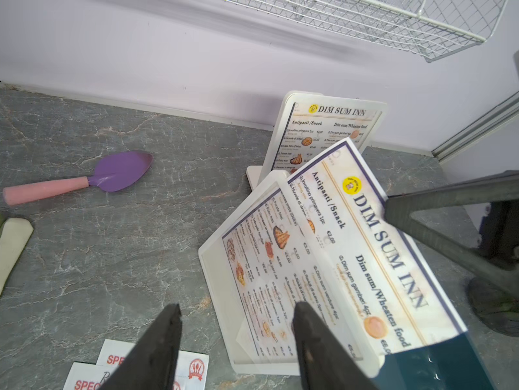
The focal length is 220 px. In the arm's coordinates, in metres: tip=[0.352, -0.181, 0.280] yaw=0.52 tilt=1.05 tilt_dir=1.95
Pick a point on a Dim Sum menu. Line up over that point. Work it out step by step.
Dim Sum menu: pixel (374, 243)
Going straight down, the gripper lands at: (186, 333)
Error right in the picture ≈ 0.107 m
Error up in the picture ≈ 0.047 m
Picture right, in the arm's axes = (cos(yaw), sin(yaw)) = (cos(0.52), sin(0.52)) = (0.868, 0.497)
Picture up, in the arm's axes = (-sin(yaw), cos(yaw)) = (-0.497, 0.868)
Move = error right · picture right + error up · picture up = 0.107 · (0.868, 0.497) + 0.047 · (-0.497, 0.868) = (0.070, 0.094) m
Goal = tip + move = (0.352, -0.181) + (0.070, 0.094) = (0.422, -0.087) m
Distance to move = √(0.070² + 0.094²) = 0.117 m
Lined up before moving (within 0.02 m)? 0.117 ≥ 0.02, so no
